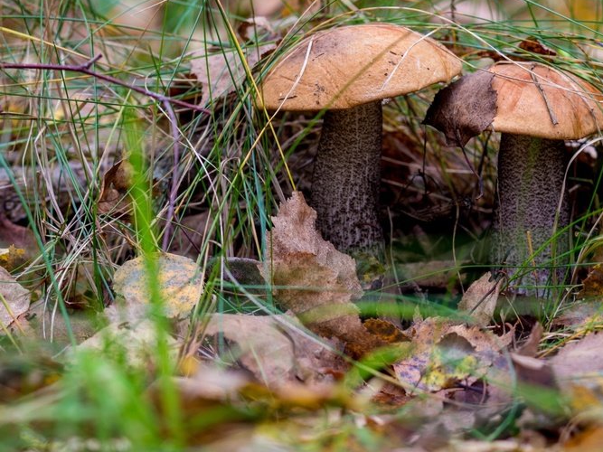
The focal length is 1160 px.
Find the distance between the brown mushroom cap at pixel <355, 68> and the camera.
a) 1018 millimeters
b) 1918 millimeters
c) 287 millimeters
d) 540 millimeters
d) 540 millimeters

the speckled mushroom stem at pixel <530, 211> further than 1000 millimeters from cam
a) No
b) Yes
a) No

Would you say the mushroom at pixel <353, 115> sits under 300 millimeters away from the camera?
a) No
b) Yes
a) No

Distance of the dry brown leaf at pixel <314, 276> from the lens?
a) 523 millimeters
b) 289 millimeters
c) 948 millimeters
a) 523 millimeters

The speckled mushroom stem at pixel <530, 211> from the dry brown leaf at pixel <314, 276>, distance?
a) 62 millimeters
b) 126 millimeters
b) 126 millimeters

Which one is less deep in the scene, the surface at <541, 81> or the surface at <404, 113>?
a) the surface at <404, 113>
b) the surface at <541, 81>
b) the surface at <541, 81>

Find the depth of the surface at <147, 120>.
a) 609 millimeters
b) 329 millimeters
a) 609 millimeters

